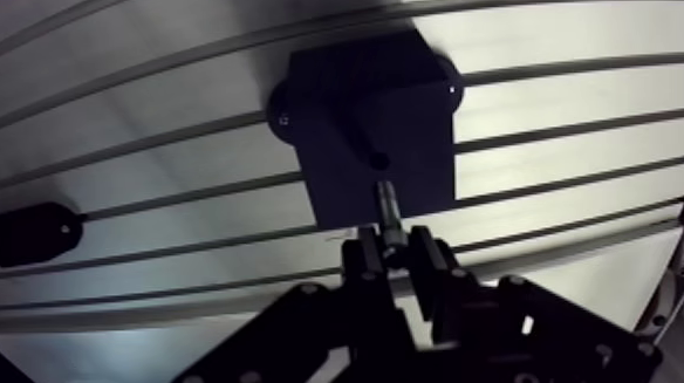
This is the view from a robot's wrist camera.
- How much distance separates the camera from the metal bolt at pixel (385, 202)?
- Approximately 0.194 meters.
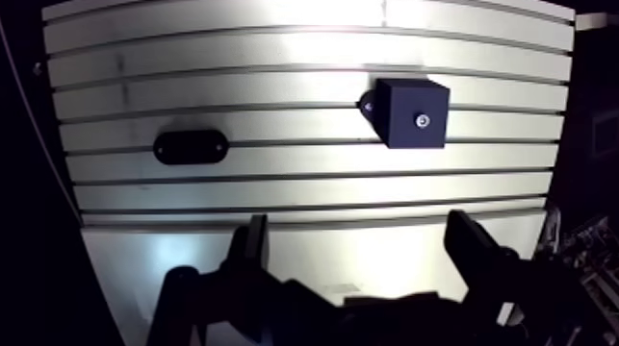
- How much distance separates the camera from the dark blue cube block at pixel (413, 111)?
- Approximately 0.413 meters.
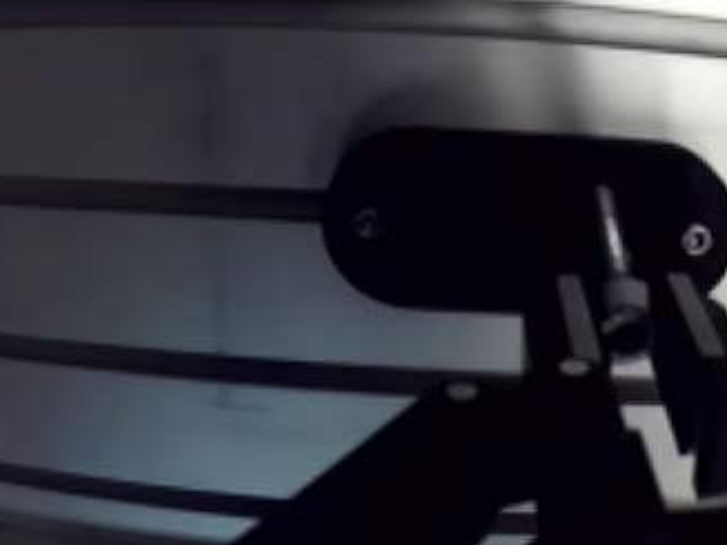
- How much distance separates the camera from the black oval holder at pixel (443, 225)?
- Approximately 0.204 meters.
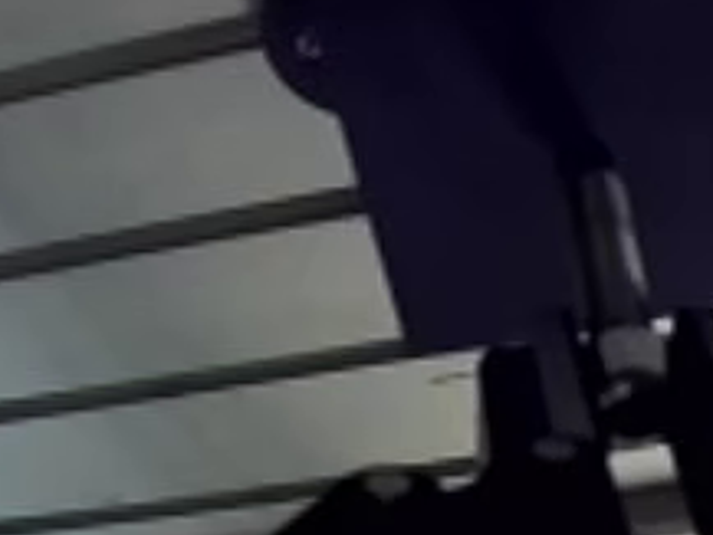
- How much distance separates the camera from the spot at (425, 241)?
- Approximately 0.215 meters.
